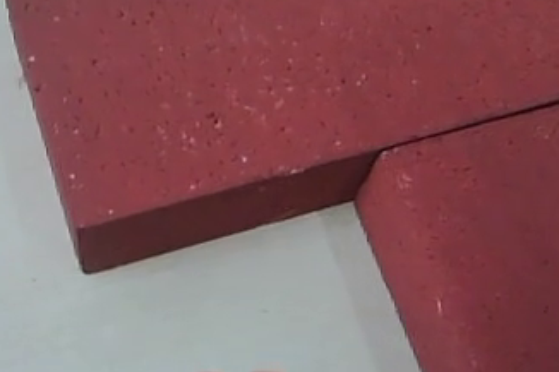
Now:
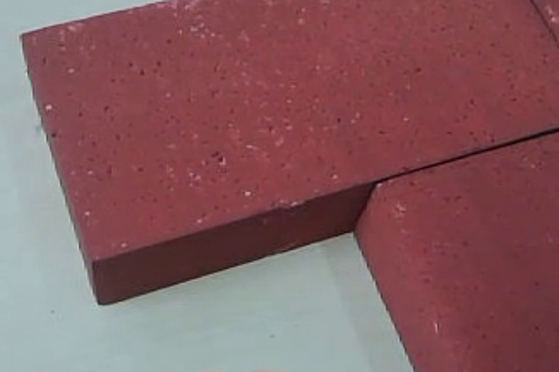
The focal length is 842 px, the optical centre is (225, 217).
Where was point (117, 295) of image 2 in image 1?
[104, 264]
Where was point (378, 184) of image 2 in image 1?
[382, 152]
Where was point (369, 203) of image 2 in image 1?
[372, 171]
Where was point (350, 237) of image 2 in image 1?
[350, 206]
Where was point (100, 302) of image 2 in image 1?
[85, 271]
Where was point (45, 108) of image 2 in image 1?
[28, 60]
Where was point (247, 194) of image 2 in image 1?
[244, 160]
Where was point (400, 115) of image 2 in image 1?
[408, 78]
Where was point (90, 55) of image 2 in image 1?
[76, 3]
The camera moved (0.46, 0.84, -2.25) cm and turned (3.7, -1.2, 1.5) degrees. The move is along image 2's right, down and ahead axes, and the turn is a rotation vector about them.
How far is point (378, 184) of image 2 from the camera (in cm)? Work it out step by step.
In image 1: (382, 152)
Lens distortion: small
Without the rotation = (382, 152) rotated by (-3.7, 1.2, -1.5) degrees = (399, 202)
Disparity in x = 399 - 378 = 21 px
Pixels from centre = 399 - 225 = 174 px
Depth = (focal length * move right - pixels from centre * move ahead) / disparity = (842 * 0.46 - 174 * (-2.25)) / 21 = (387.32 - (-391.5)) / 21 = 778.82 / 21 = 37.1 cm
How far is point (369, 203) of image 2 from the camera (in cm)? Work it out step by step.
In image 1: (372, 171)
Lens distortion: small
Without the rotation = (372, 171) rotated by (-3.7, 1.2, -1.5) degrees = (389, 221)
Disparity in x = 389 - 369 = 20 px
Pixels from centre = 389 - 225 = 164 px
Depth = (focal length * move right - pixels from centre * move ahead) / disparity = (842 * 0.46 - 164 * (-2.25)) / 20 = (387.32 - (-369)) / 20 = 756.32 / 20 = 37.8 cm
